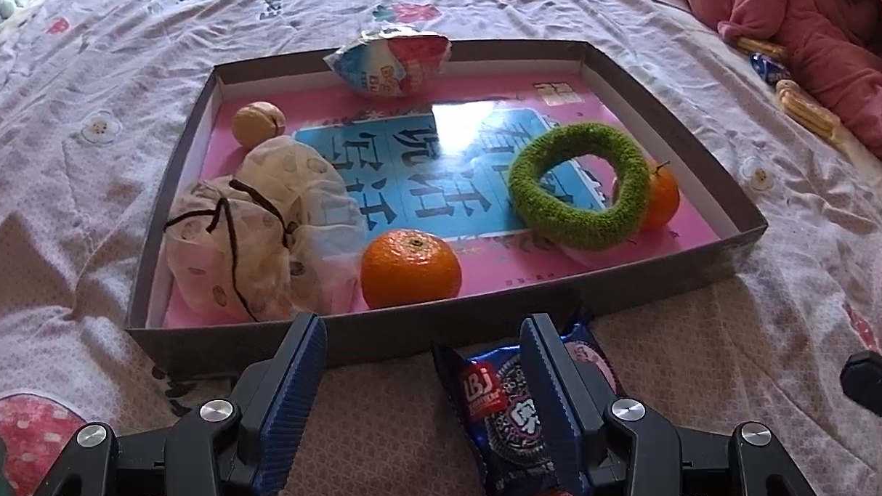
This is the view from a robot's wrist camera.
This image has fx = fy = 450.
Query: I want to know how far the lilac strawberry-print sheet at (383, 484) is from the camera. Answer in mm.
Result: Approximately 134 millimetres.
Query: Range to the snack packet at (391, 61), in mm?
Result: Approximately 273 millimetres.
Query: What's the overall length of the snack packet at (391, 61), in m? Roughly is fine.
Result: Approximately 0.08 metres.
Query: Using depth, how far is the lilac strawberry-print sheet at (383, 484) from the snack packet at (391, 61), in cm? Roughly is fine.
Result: Approximately 23 centimetres.
